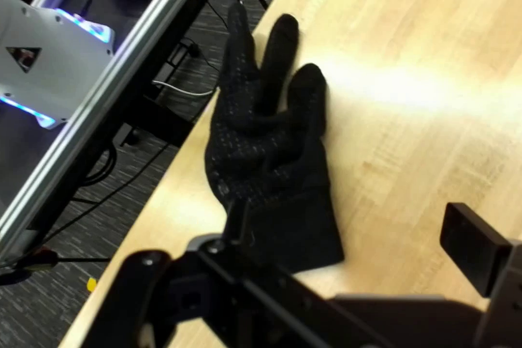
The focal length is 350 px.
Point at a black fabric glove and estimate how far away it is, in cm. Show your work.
Location: (265, 160)
Opposite edges: (207, 143), (324, 132)
Span in the image = √((324 - 207)² + (143 - 132)²) = 118 px
Physical span ≈ 9.1 cm
Distance = focal length × physical span / span in the image = 350 × 9.1 / 118 = 27.0 cm
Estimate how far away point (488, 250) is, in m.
0.13
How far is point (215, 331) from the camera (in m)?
0.11
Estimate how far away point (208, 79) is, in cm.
159.7
